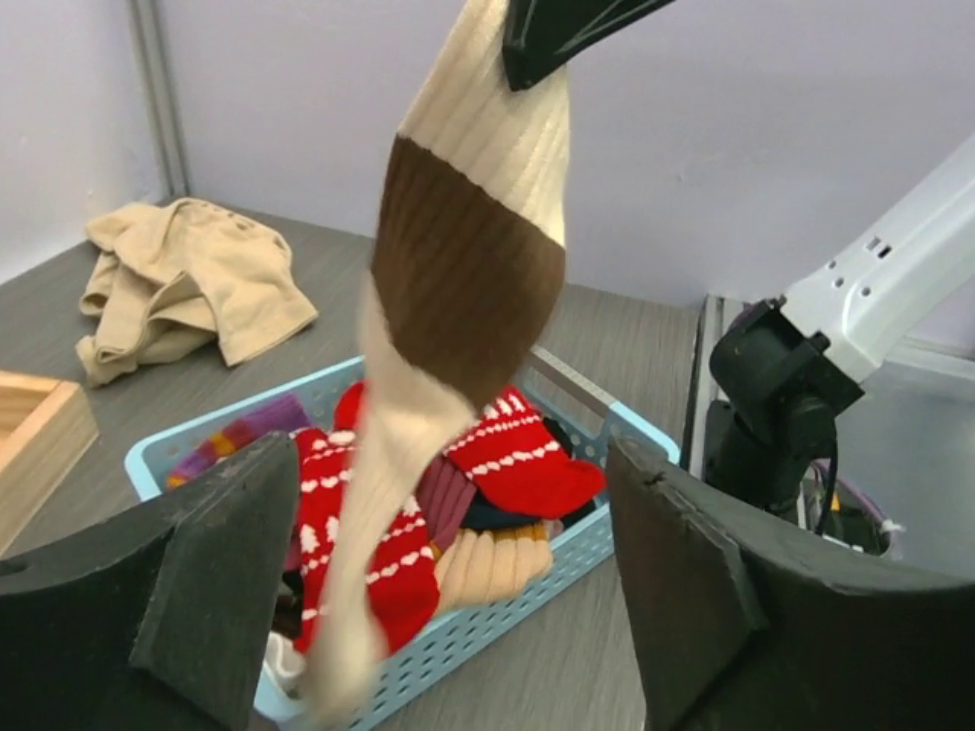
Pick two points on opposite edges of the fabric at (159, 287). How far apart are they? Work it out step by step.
Actual size ≈ 20.8 cm
Edges: (81, 299), (289, 268)
Apparent size = √((289 − 81)² + (299 − 268)²) = 210 px
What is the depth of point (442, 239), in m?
0.18
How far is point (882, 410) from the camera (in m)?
0.62
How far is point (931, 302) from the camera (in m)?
0.40
